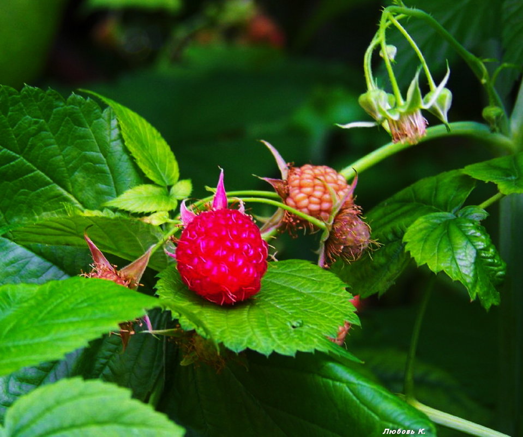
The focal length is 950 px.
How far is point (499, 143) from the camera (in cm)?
24.0
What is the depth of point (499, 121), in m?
0.239
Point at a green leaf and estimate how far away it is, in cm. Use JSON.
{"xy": [269, 312], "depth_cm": 19.7}
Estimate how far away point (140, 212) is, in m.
0.216
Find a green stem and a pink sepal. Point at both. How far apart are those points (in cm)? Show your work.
Green stem: pixel (431, 135), depth ≈ 22.2 cm
Pink sepal: pixel (220, 194), depth ≈ 20.7 cm
Offset across the image ≈ 5.0 cm
Depth offset = 22.2 − 20.7 = 1.5 cm
Distance = √(offset across the image² + depth offset²) = √(5.0² + 1.5²) = 5.2 cm
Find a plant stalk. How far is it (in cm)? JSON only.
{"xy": [415, 340], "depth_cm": 22.8}
